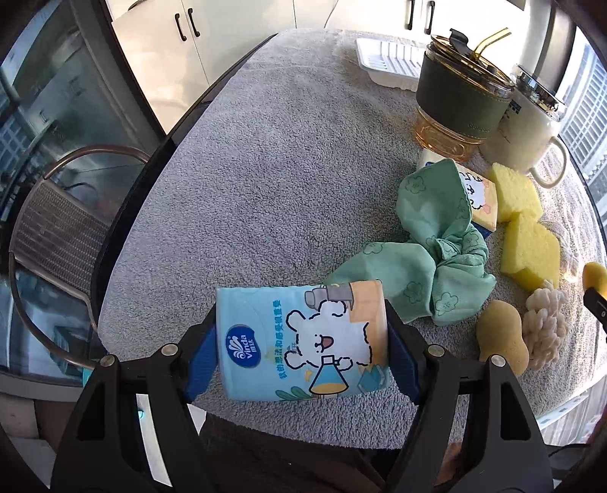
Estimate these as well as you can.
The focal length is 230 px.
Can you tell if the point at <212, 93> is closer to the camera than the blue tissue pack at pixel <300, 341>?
no
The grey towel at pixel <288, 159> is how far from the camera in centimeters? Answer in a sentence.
That's 19.9 centimetres.
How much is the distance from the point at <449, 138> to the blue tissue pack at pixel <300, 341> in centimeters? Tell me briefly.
Estimated: 21.0 centimetres.
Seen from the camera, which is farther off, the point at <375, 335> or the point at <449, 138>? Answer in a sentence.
The more distant is the point at <449, 138>.
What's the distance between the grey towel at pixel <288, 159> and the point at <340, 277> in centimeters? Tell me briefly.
12.0 centimetres or so.
